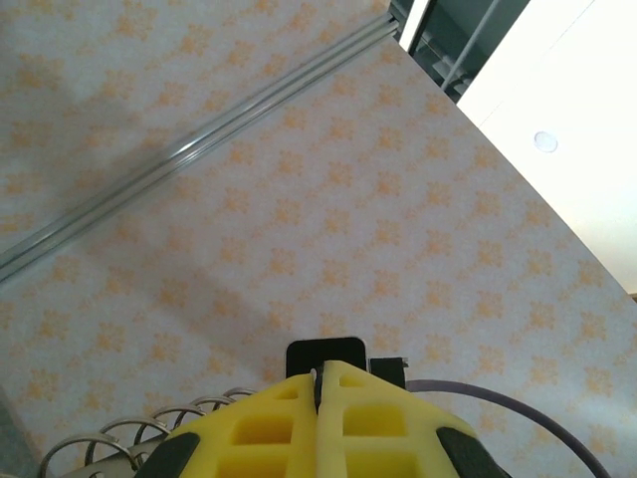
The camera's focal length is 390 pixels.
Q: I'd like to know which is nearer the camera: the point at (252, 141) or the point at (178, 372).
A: the point at (178, 372)
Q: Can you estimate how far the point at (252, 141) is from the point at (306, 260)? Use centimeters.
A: ~24.9 centimetres
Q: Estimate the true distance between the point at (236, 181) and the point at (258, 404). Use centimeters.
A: ~67.7 centimetres
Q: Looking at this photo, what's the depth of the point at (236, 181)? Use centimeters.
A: ~72.5 centimetres
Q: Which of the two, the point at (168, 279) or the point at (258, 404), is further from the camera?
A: the point at (168, 279)
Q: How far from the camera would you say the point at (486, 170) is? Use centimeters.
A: ~75.2 centimetres
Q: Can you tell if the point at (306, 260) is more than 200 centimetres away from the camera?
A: no
